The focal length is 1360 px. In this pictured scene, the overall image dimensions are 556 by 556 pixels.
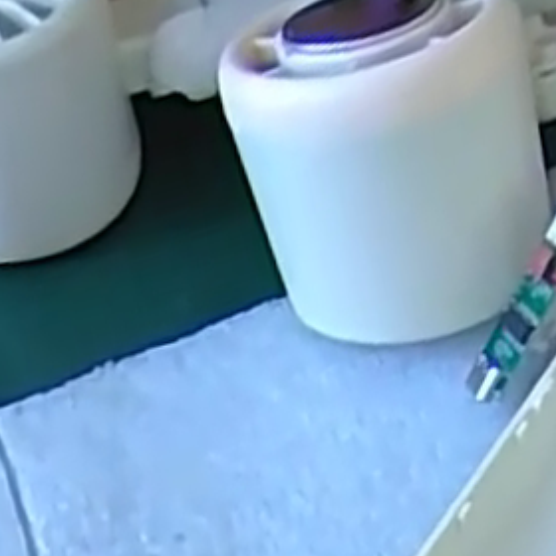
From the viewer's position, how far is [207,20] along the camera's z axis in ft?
0.983

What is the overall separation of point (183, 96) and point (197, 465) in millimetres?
94

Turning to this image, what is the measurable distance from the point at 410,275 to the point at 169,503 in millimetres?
65

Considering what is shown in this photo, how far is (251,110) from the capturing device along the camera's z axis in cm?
24.6

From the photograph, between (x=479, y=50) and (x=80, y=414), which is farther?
(x=80, y=414)

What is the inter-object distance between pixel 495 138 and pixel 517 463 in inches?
2.24

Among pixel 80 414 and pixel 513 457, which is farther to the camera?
pixel 80 414

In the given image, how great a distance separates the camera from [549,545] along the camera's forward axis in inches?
8.92

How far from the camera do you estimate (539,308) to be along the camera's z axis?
248 millimetres

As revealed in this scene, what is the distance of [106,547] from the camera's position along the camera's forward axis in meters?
0.242

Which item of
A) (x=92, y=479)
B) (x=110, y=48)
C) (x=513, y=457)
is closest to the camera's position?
(x=513, y=457)

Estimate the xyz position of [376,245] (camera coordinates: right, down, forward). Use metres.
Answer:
(0.019, -0.006, 0.261)

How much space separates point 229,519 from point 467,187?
0.074 m

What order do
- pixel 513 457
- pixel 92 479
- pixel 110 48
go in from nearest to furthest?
1. pixel 513 457
2. pixel 92 479
3. pixel 110 48

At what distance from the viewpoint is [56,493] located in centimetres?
25.1

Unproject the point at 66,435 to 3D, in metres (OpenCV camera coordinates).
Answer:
(-0.040, 0.030, 0.262)

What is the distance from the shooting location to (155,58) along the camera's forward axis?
0.301m

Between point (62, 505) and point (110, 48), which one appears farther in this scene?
point (110, 48)

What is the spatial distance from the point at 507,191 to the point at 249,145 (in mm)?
48

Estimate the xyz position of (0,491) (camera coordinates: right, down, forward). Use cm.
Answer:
(-5.1, 4.0, 25.3)

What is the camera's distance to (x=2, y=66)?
27.1 cm

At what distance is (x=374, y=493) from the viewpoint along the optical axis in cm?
24.5

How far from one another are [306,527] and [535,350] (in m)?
0.053
